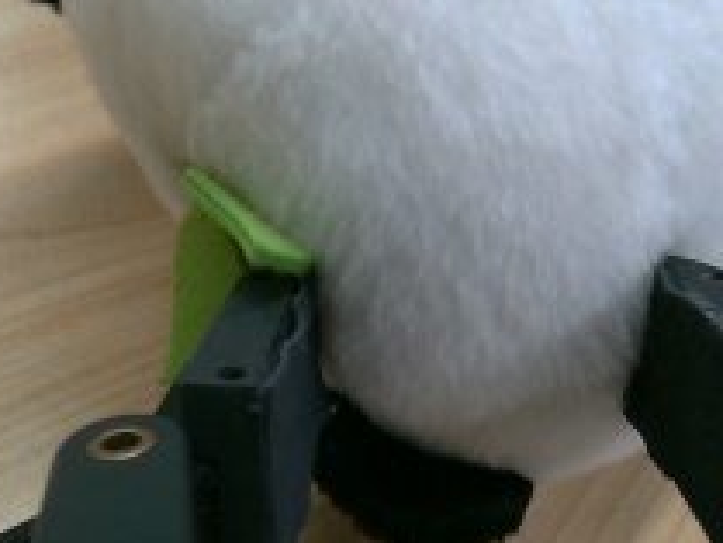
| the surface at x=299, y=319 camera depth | 0.085 m |
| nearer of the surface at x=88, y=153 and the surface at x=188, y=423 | The surface at x=188, y=423 |
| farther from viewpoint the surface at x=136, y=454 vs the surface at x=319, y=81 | The surface at x=319, y=81 |
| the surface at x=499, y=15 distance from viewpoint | 0.092 m |
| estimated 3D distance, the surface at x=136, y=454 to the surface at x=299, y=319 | 0.024 m |
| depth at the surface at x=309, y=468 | 0.088 m |
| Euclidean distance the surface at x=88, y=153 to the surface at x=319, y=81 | 0.096 m |
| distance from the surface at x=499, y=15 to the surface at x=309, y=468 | 0.059 m |
